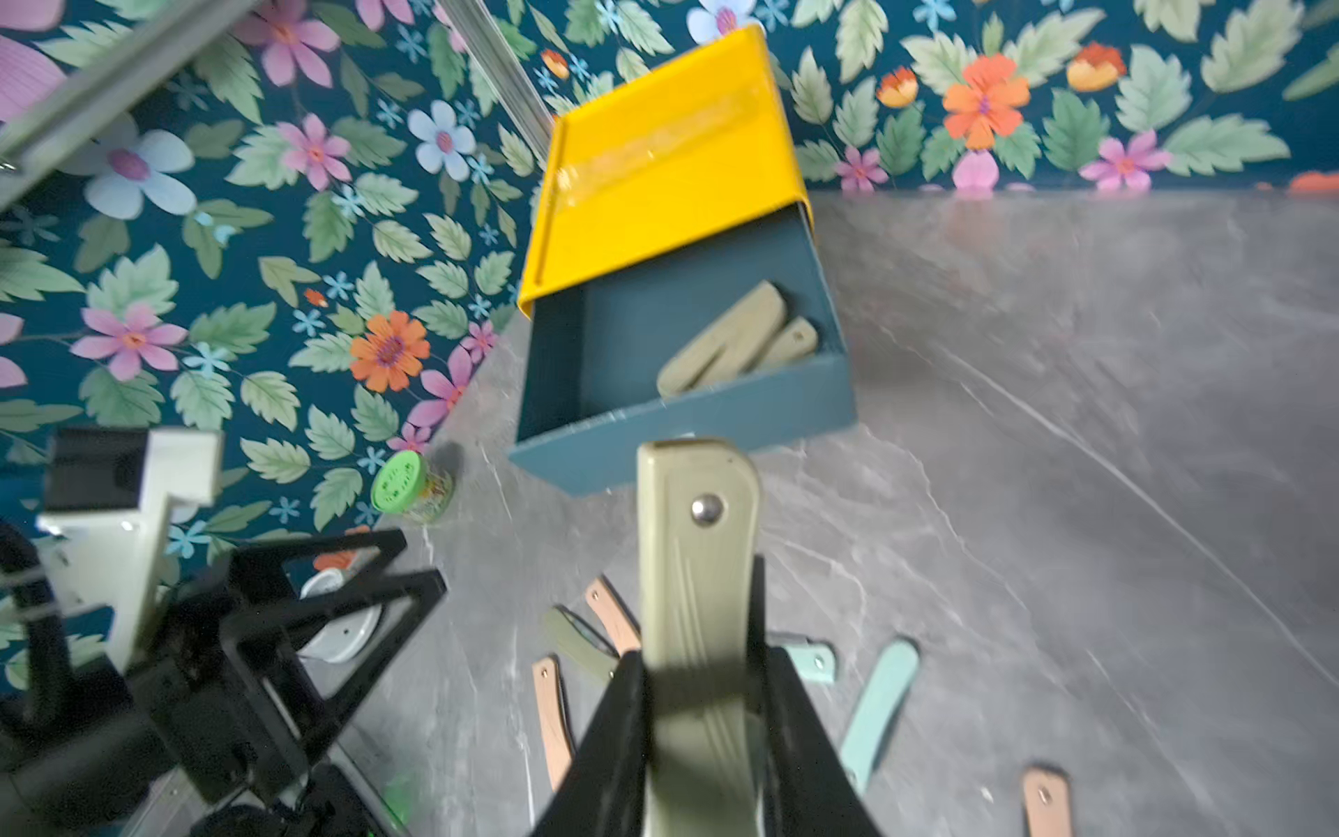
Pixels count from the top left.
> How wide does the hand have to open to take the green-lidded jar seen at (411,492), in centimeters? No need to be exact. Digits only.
9
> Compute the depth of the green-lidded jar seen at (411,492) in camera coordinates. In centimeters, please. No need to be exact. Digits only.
52
